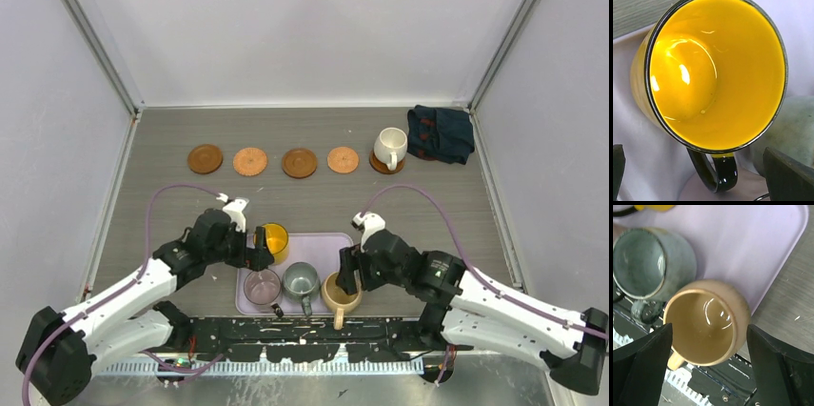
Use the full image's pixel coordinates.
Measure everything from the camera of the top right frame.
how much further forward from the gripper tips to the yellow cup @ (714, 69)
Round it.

Around 0.09 meters.

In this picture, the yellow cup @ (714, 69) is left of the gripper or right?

Right.

